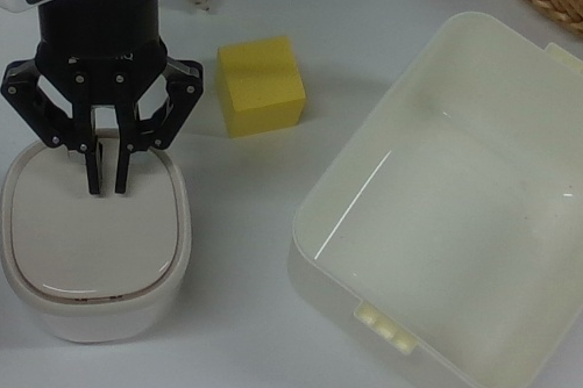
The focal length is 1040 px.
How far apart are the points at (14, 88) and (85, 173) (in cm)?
8.5
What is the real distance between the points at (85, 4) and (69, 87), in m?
0.083
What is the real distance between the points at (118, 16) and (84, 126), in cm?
9.8
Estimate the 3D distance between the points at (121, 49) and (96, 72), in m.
0.043
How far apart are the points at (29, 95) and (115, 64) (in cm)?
6.2
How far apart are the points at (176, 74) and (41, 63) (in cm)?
8.6
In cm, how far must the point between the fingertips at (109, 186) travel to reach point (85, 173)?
2.4
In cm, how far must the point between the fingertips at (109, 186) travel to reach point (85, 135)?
5.7
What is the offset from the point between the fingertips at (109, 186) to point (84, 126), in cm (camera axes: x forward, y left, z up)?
-5.0, 1.4, 4.5
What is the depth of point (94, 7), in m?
0.603
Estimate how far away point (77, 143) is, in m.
0.689
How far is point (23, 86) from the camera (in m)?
0.671
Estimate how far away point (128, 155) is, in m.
0.700
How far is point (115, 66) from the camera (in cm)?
65.6
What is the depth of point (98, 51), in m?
0.619
